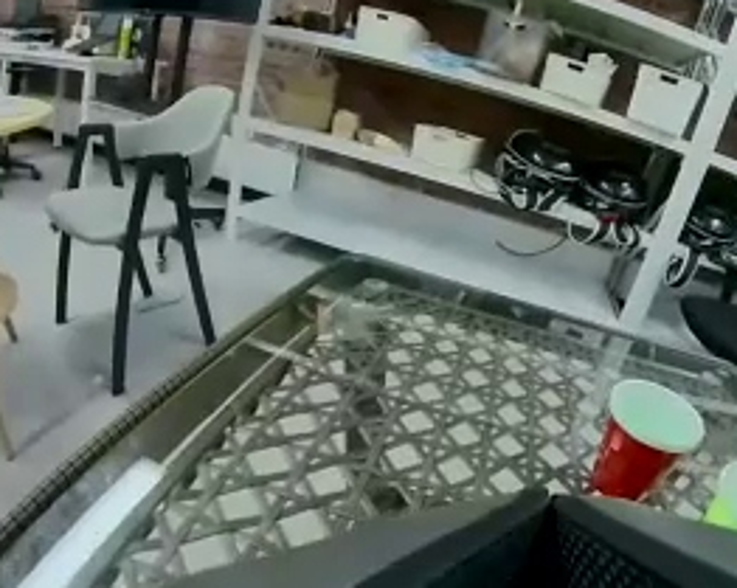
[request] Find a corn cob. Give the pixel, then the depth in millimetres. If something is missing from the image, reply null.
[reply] null
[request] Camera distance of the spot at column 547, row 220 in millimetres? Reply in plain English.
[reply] By my estimate, the spot at column 547, row 220 is 2224 mm from the camera.
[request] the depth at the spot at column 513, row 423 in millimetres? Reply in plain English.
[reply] From the lens, the spot at column 513, row 423 is about 370 mm away.
